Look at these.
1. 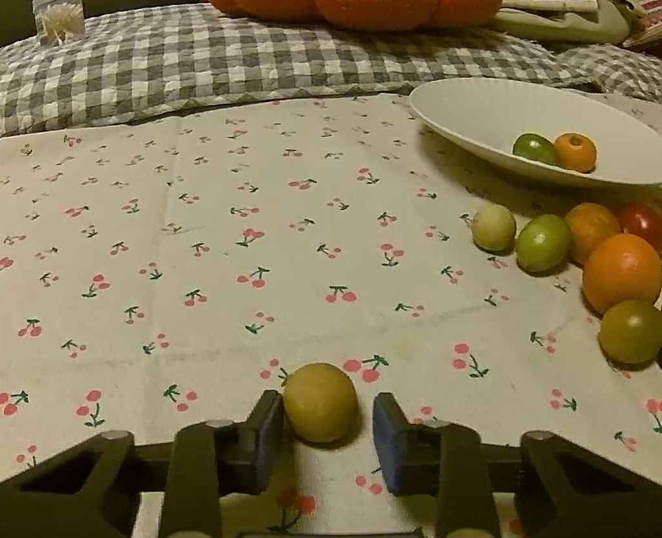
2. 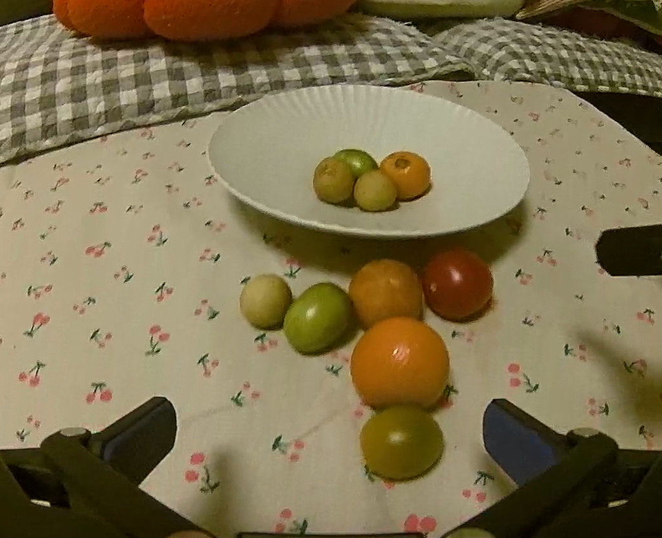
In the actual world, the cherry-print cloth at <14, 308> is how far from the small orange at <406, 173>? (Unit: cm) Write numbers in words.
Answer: Twenty-six centimetres.
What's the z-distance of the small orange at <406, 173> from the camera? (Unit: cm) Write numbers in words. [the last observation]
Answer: Thirty centimetres.
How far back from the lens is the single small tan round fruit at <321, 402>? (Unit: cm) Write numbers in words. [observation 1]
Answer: Fifteen centimetres.
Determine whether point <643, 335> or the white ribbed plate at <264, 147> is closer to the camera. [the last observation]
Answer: Point <643, 335>.
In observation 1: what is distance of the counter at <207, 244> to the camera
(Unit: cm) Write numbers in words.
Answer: Twenty-five centimetres.
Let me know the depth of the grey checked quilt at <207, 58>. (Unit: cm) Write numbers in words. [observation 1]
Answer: Forty-two centimetres.
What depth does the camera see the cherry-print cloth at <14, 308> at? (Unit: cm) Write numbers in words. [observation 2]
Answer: Twenty-four centimetres.
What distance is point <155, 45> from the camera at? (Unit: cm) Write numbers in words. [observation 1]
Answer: Forty-two centimetres.
